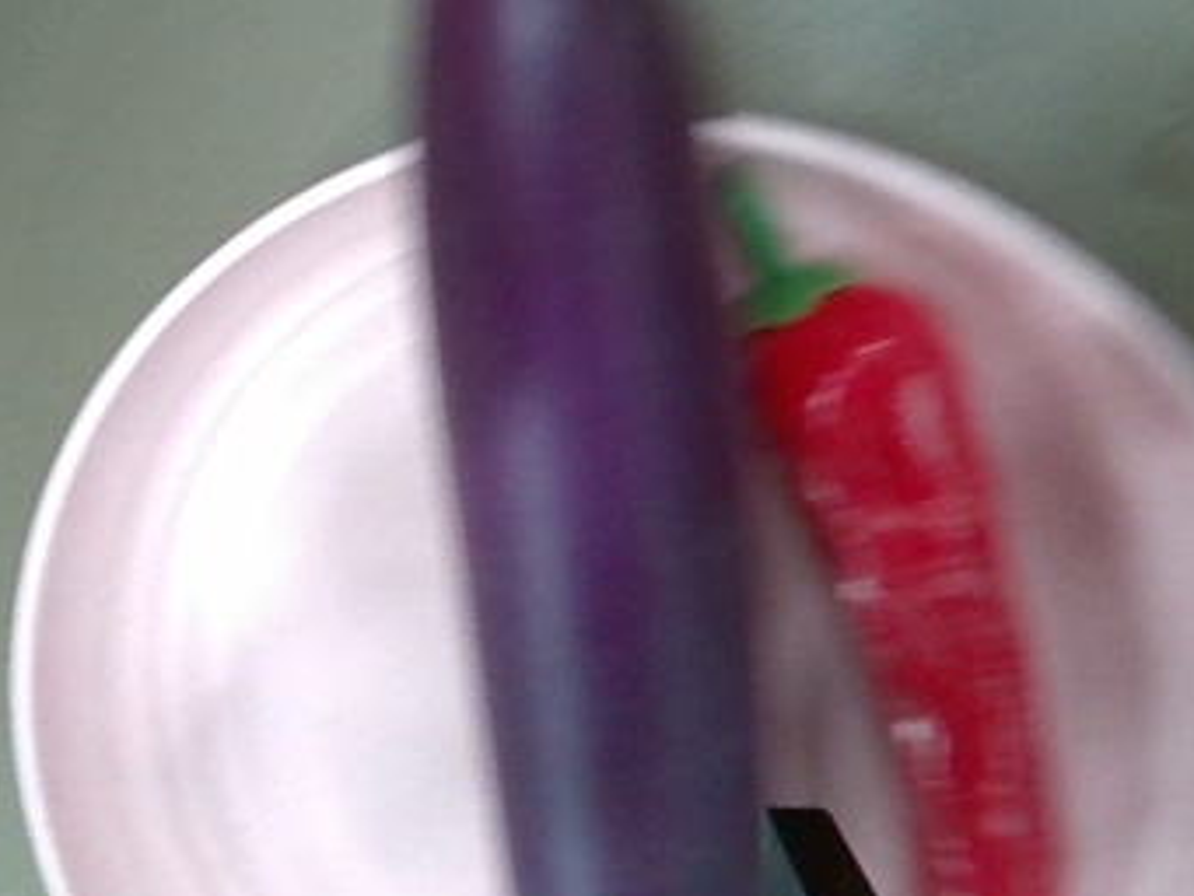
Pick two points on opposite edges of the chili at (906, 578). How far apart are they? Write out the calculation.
Actual size ≈ 2.4 cm
Opposite edges: (837, 598), (1006, 550)
Size in the image = √((1006 − 837)² + (598 − 550)²) = 176 px
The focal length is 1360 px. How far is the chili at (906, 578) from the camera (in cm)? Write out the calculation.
Depth = focal length × actual size / size in the image = 1360 × 2.4 / 176 = 18.5 cm
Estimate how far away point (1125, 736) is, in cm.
19.7
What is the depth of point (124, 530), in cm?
22.5
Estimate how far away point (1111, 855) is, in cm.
19.9
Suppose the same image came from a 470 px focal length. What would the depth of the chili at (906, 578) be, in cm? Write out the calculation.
Depth = focal length × actual size / size in the image = 470 × 2.4 / 176 = 6.4 cm
